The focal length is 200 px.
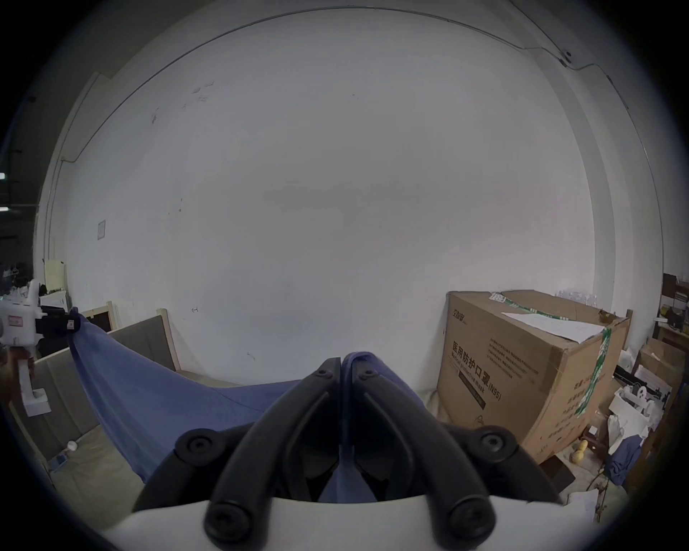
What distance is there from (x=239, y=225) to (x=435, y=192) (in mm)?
881

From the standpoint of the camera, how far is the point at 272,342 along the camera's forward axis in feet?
2.922

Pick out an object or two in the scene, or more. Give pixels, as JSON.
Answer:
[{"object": "cardboard box", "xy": [521, 365]}]

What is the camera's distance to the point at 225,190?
83.1 cm

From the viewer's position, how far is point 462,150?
73.3 cm

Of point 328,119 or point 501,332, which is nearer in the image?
point 501,332

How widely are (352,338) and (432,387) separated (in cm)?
50.3

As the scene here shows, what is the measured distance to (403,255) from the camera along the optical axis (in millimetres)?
814

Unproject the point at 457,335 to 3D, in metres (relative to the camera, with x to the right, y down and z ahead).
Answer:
(0.459, 0.242, 0.724)

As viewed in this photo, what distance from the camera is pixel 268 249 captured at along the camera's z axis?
0.847 m

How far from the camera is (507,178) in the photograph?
72.3 centimetres

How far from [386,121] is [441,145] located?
10.72 inches

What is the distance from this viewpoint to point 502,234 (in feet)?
2.496

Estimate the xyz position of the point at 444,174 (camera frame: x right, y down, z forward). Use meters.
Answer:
(0.443, -0.448, 0.758)

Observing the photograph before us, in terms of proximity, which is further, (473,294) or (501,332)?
(473,294)

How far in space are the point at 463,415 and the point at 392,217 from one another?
0.832 meters

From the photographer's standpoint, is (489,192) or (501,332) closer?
(501,332)

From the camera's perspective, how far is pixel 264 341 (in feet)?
2.931
